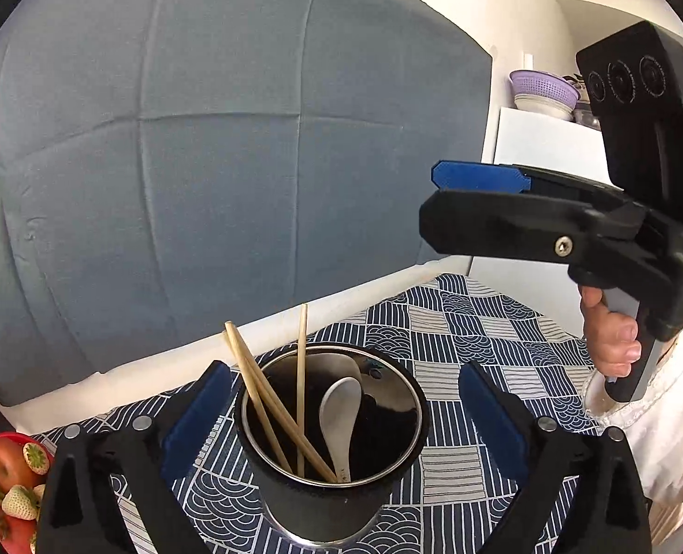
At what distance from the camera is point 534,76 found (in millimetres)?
515

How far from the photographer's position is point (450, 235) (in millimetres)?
75

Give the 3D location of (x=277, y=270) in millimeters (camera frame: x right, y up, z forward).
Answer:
(-96, 10, 424)

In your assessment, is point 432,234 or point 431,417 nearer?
point 432,234

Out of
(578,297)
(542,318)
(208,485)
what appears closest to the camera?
(208,485)

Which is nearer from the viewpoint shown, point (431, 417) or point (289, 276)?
point (431, 417)

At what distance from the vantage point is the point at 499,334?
0.471 m

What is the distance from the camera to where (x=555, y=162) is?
1.915 ft

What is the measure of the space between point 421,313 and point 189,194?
1.396 ft

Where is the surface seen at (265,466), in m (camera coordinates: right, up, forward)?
(-0.035, -0.086, 0.106)

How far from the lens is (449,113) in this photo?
1.733ft

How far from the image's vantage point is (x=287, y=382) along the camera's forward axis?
176 millimetres

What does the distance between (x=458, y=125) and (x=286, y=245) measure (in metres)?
0.497

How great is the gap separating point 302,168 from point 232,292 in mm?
201

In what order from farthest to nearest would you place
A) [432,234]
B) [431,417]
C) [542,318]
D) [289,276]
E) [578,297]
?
[578,297] → [542,318] → [289,276] → [431,417] → [432,234]

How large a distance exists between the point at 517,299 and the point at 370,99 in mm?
721

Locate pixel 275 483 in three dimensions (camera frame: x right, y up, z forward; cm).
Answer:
(-3.1, -9.6, 10.5)

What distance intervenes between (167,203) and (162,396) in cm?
23.6

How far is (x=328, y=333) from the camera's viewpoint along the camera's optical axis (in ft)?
1.440

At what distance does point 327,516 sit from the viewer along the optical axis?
116 mm

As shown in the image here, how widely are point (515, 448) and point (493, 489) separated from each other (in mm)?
260

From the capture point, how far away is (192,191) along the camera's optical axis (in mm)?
291

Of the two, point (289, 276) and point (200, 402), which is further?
point (289, 276)
